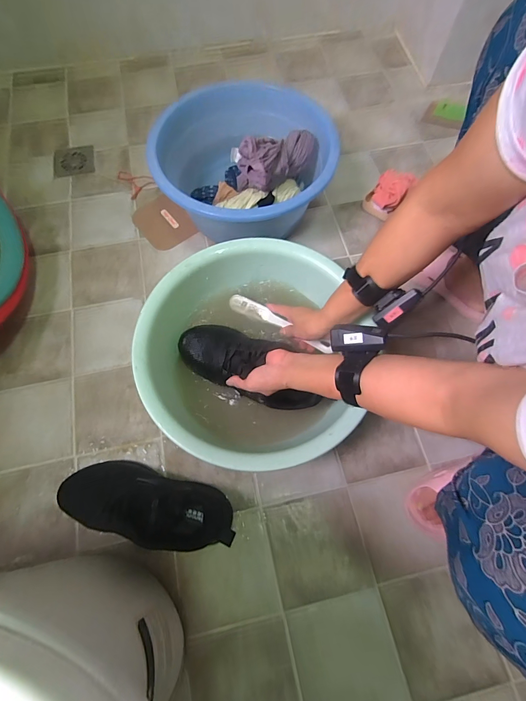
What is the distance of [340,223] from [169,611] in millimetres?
800

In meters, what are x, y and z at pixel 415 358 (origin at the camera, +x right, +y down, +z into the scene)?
(0.178, 0.009, 0.385)

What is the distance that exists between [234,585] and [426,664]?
11.87 inches

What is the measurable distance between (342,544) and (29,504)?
20.94 inches

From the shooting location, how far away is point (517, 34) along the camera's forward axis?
32.8cm

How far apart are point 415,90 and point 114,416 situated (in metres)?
1.176

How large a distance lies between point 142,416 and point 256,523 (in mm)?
281

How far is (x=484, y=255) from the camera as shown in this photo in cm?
34.3

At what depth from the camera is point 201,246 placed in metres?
0.755

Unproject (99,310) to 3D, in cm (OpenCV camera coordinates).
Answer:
(-34.4, -8.5, 69.6)

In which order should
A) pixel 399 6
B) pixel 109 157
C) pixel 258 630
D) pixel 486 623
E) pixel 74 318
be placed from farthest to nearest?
pixel 399 6
pixel 109 157
pixel 74 318
pixel 258 630
pixel 486 623

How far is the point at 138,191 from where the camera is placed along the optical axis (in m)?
0.820

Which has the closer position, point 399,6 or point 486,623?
point 486,623

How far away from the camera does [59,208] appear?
2.580ft

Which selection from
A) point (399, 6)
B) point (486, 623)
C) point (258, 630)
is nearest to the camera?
point (486, 623)

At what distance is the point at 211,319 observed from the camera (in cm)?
63.5

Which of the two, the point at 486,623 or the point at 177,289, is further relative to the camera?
the point at 177,289

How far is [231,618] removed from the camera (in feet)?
1.683

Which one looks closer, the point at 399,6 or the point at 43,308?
the point at 43,308

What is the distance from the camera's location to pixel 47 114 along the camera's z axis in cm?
90.4

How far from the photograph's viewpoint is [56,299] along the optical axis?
2.315 ft

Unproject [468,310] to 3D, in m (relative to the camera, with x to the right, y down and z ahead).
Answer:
(0.407, -0.079, 0.654)

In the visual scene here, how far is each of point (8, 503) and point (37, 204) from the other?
676 mm
